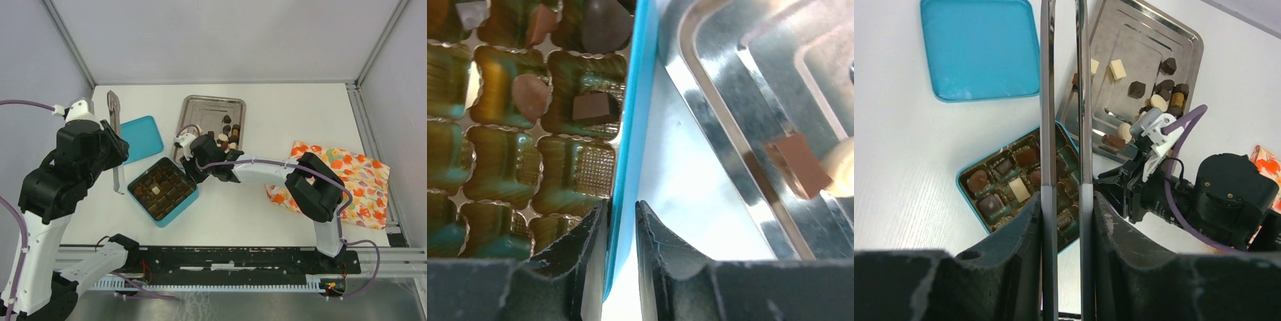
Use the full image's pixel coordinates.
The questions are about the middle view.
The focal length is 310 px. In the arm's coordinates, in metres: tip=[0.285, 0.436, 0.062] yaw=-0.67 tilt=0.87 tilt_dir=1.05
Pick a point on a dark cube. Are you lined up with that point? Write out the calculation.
Dark cube: at (592, 108)
Where the gripper would land if it went straight down: (621, 206)
Error right in the picture ≈ -0.020 m
Error up in the picture ≈ 0.051 m
Picture right, in the arm's axes = (cos(yaw), sin(yaw)) = (cos(-0.67), sin(-0.67)) = (0.784, -0.621)
Picture up, in the arm's axes = (-sin(yaw), cos(yaw)) = (0.621, 0.784)
Move = error right * picture right + error up * picture up = -0.020 * (0.784, -0.621) + 0.051 * (0.621, 0.784) = (0.016, 0.052) m
Goal = tip + move = (0.285, 0.436) + (0.016, 0.052) = (0.301, 0.488) m
Length of the move = sqrt(0.016^2 + 0.052^2) = 0.054 m
Lined up (within 0.02 m)? 0.054 >= 0.02, so no
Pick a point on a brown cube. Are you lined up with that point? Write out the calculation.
Brown cube: at (799, 164)
Where the gripper would land if it went straight down: (621, 206)
Error right in the picture ≈ 0.091 m
Error up in the picture ≈ 0.020 m
Picture right, in the arm's axes = (cos(yaw), sin(yaw)) = (cos(-0.67), sin(-0.67)) = (0.784, -0.621)
Picture up, in the arm's axes = (-sin(yaw), cos(yaw)) = (0.621, 0.784)
Move = error right * picture right + error up * picture up = 0.091 * (0.784, -0.621) + 0.020 * (0.621, 0.784) = (0.084, -0.041) m
Goal = tip + move = (0.285, 0.436) + (0.084, -0.041) = (0.369, 0.395) m
Length of the move = sqrt(0.084^2 + (-0.041)^2) = 0.093 m
Lined up (within 0.02 m)? 0.093 >= 0.02, so no
